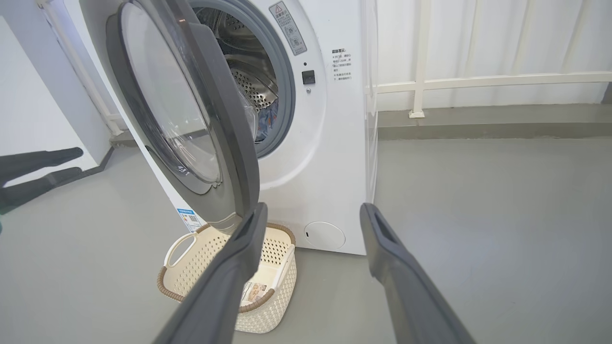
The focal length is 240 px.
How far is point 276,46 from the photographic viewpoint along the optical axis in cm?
37.4

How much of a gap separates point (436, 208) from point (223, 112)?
2.259ft

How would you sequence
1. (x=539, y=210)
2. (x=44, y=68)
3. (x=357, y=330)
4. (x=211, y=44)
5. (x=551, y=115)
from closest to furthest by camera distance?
1. (x=211, y=44)
2. (x=357, y=330)
3. (x=539, y=210)
4. (x=551, y=115)
5. (x=44, y=68)

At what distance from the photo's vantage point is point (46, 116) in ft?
3.937

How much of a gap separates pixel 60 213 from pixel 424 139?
172.1 centimetres

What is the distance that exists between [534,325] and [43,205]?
1.923 m

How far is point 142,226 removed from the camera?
0.863 metres

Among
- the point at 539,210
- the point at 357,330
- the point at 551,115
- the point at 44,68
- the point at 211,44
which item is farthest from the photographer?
the point at 44,68

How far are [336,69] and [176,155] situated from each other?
38.7 centimetres

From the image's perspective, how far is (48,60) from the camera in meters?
1.185

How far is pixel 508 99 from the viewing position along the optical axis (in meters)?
1.009

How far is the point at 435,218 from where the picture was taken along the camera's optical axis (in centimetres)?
66.2

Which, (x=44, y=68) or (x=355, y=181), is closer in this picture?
(x=355, y=181)

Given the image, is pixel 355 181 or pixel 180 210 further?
pixel 180 210

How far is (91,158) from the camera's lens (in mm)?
1345

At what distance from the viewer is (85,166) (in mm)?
1350

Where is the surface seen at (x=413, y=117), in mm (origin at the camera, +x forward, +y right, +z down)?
(1070, 497, -247)

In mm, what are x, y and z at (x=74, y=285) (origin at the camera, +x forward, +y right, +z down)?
(667, -682, 336)

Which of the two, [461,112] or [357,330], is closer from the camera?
[357,330]

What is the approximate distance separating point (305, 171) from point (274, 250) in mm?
229

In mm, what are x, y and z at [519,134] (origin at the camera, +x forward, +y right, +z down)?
(968, 905, -161)

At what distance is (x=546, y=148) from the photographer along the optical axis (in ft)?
2.873

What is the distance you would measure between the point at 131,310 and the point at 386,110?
117.1 cm
